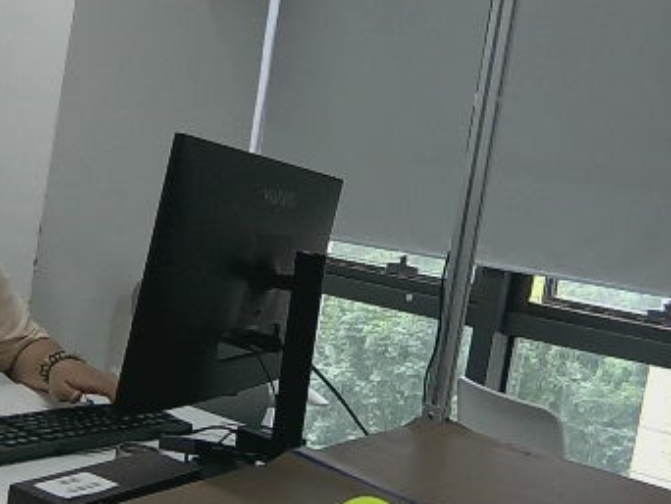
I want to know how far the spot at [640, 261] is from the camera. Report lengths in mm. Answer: 2454 mm
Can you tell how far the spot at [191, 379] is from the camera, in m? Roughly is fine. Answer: 1.09 m
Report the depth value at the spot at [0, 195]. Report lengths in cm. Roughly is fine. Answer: 231 cm
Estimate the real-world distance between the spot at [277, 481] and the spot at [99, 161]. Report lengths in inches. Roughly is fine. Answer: 64 in
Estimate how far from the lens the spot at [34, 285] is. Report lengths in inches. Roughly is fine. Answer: 89 in
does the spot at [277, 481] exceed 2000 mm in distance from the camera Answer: no
